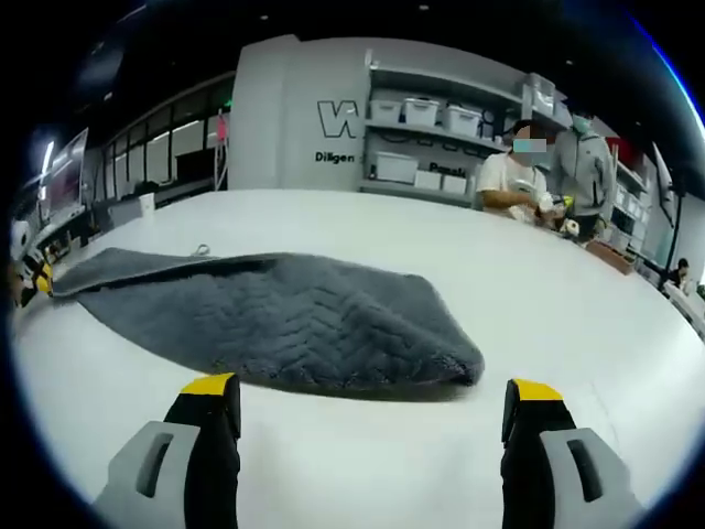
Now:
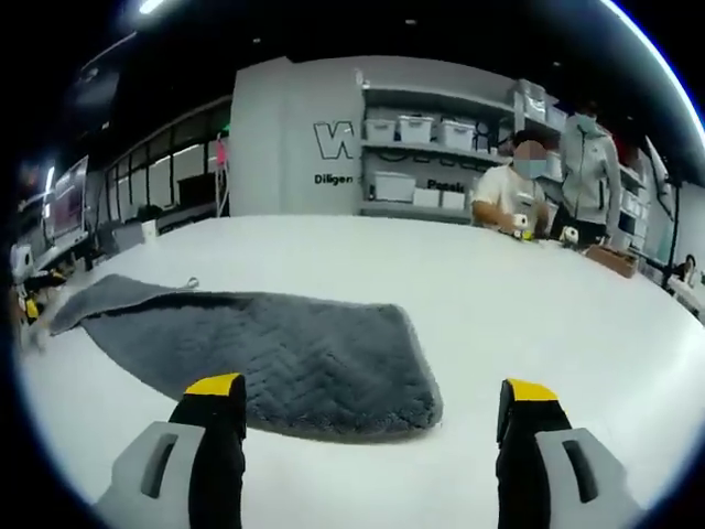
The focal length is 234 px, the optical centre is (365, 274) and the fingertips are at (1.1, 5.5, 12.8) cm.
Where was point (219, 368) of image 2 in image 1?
[248, 333]
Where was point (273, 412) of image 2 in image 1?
[323, 373]
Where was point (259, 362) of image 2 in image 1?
[295, 323]
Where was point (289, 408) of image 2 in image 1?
[339, 367]
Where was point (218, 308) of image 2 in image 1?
[235, 273]
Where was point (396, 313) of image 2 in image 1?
[423, 281]
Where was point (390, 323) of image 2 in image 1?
[419, 289]
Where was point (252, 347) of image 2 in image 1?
[285, 309]
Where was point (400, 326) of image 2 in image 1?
[429, 293]
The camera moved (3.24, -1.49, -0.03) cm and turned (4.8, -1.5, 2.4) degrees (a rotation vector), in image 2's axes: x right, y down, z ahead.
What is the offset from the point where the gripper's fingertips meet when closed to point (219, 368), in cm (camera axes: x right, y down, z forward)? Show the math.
Same point in image 1: (248, 333)
Lens distortion: too large to triangulate
Estimated depth ≈ 17.1 cm
Right of the camera ≈ -13.4 cm
Down from the camera ≈ 8.6 cm
From the fingertips = (right, down, depth) − fingertips = (-13.4, 8.6, 17.1) − (1.1, 5.5, 12.8) = (-14.5, 3.1, 4.3) cm
Between the fingers? no
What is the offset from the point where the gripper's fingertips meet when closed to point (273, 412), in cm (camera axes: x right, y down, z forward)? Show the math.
Same point in image 1: (323, 373)
Lens distortion: too large to triangulate
Estimated depth ≈ 13.5 cm
Right of the camera ≈ -6.5 cm
Down from the camera ≈ 9.8 cm
From the fingertips = (right, down, depth) − fingertips = (-6.5, 9.8, 13.5) − (1.1, 5.5, 12.8) = (-7.6, 4.3, 0.7) cm
Between the fingers? no
